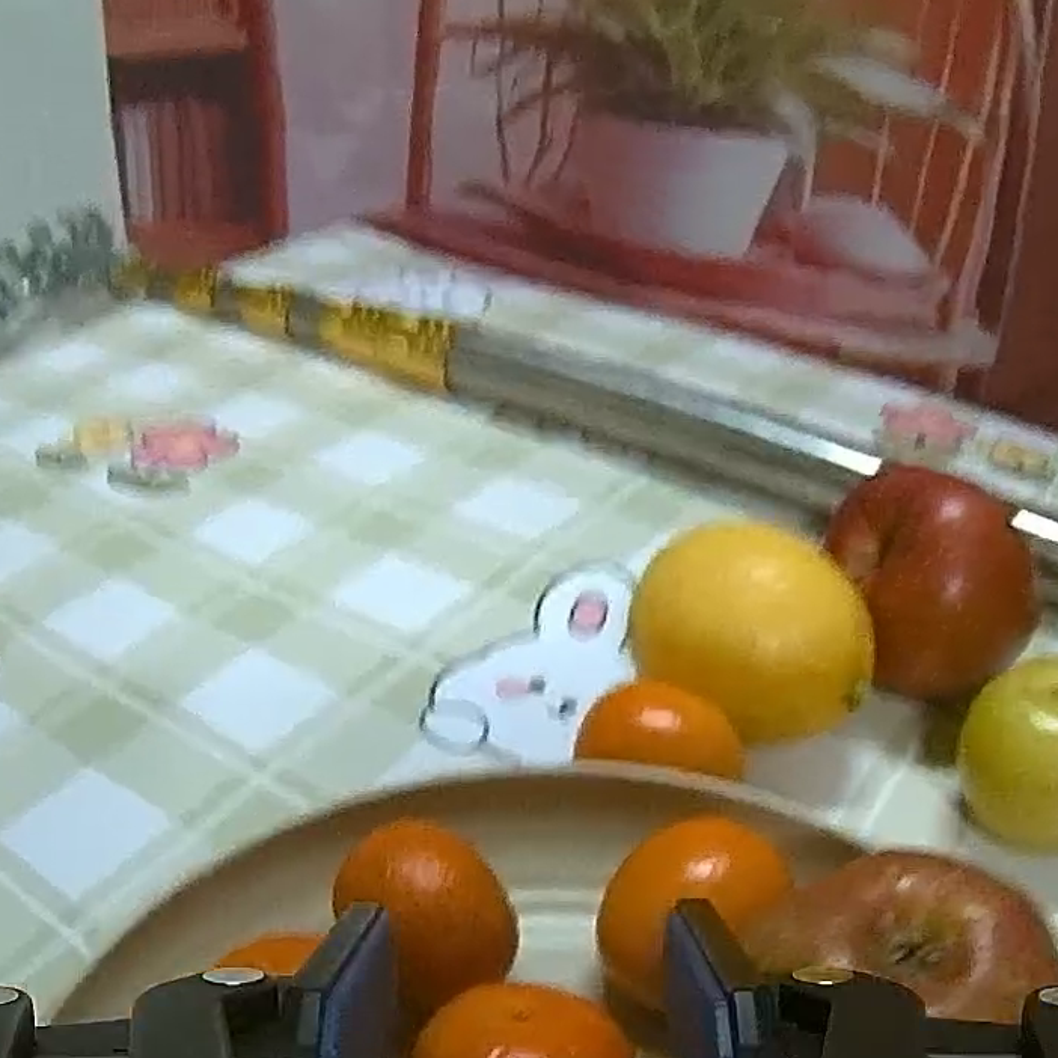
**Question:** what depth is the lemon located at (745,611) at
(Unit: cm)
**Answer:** approximately 26.2 cm

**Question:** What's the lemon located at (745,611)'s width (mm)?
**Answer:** approximately 61 mm

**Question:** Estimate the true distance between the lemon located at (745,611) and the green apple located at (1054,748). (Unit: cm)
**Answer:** approximately 8.0 cm

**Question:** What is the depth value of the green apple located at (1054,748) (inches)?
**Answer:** approximately 9.4 in

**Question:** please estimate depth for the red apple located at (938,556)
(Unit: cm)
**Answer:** approximately 27.4 cm

